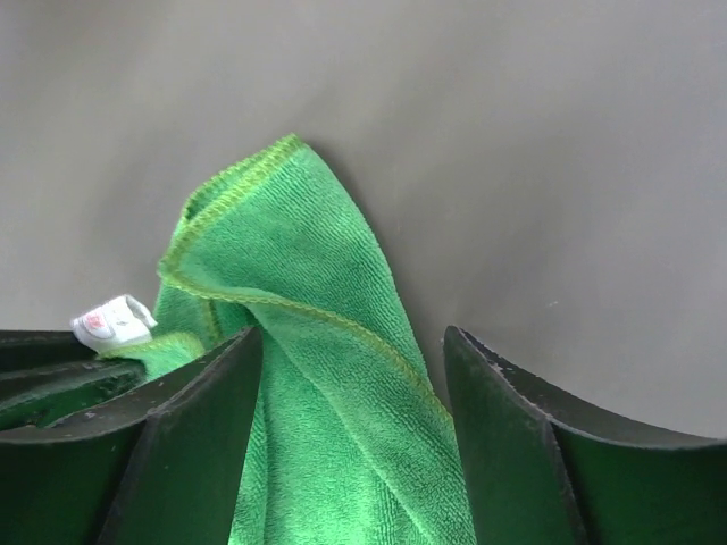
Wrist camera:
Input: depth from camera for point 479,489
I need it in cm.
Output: Roughly 10.8 centimeters.
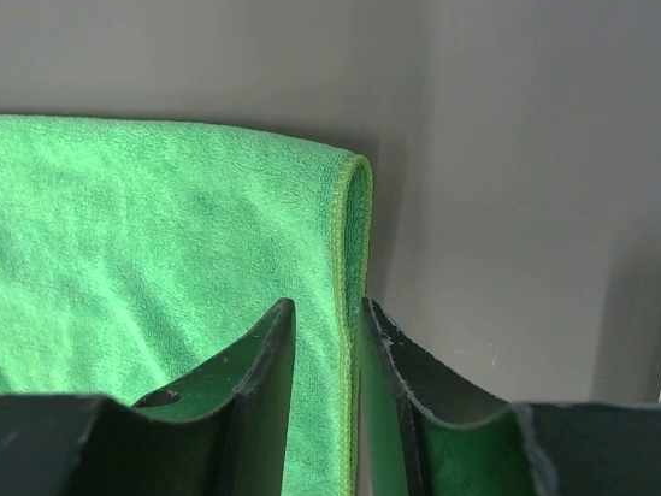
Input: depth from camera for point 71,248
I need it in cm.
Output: Roughly 23.3 centimeters.
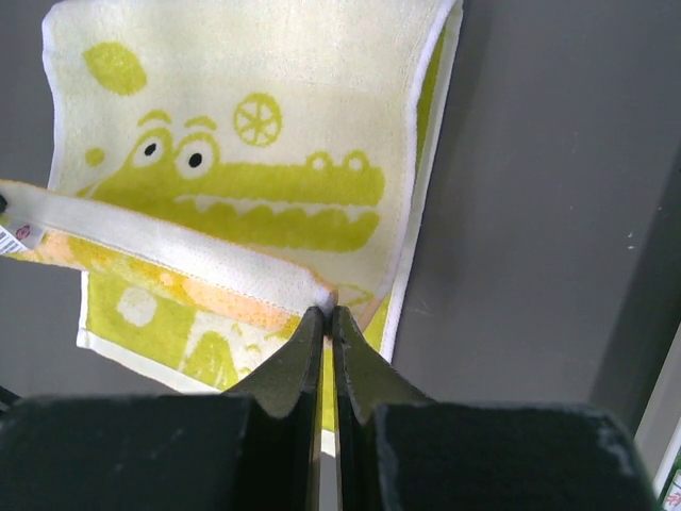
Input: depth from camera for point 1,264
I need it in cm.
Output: Roughly 35.4 centimeters.
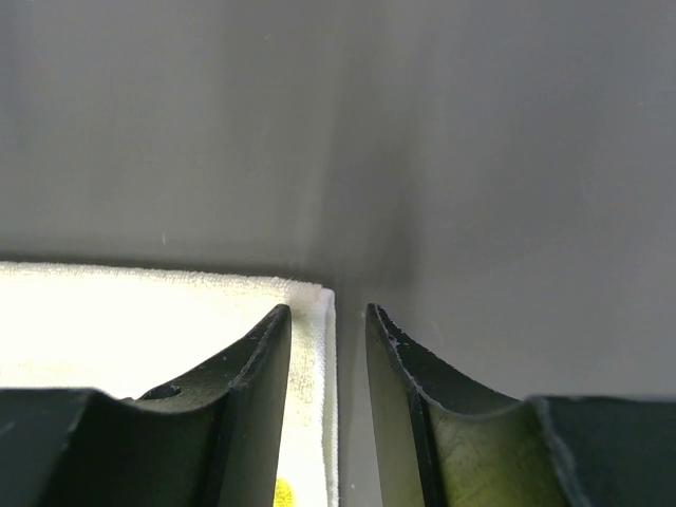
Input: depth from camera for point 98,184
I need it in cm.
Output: Roughly 16.5 centimeters.
